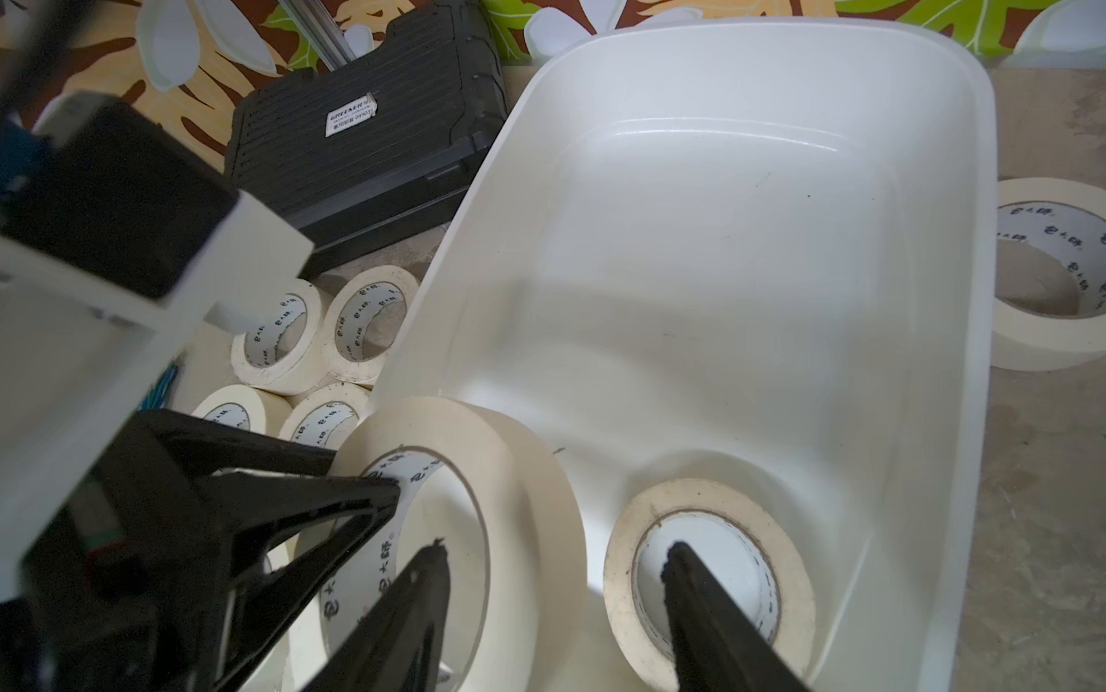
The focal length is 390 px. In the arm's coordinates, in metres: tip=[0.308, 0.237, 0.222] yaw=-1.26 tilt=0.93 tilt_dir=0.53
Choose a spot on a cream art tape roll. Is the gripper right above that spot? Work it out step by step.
Cream art tape roll: pixel (278, 364)
Going straight down, the gripper lands at: (593, 558)
Offset right in the picture ≈ -0.338 m
Offset up in the picture ≈ 0.153 m
Picture right, in the arm's axes = (cos(yaw), sin(yaw)) = (cos(-1.26), sin(-1.26)) = (0.306, -0.952)
Picture up, in the arm's axes = (-sin(yaw), cos(yaw)) = (0.952, 0.306)
Move = offset right × picture right + offset up × picture up = -0.338 × (0.306, -0.952) + 0.153 × (0.952, 0.306) = (0.042, 0.369) m
Goal = tip + move = (0.308, 0.237) + (0.042, 0.369) = (0.350, 0.606) m
Distance to move = √(0.042² + 0.369²) = 0.371 m
Lined up (within 0.02 m)? 0.371 ≥ 0.02, so no
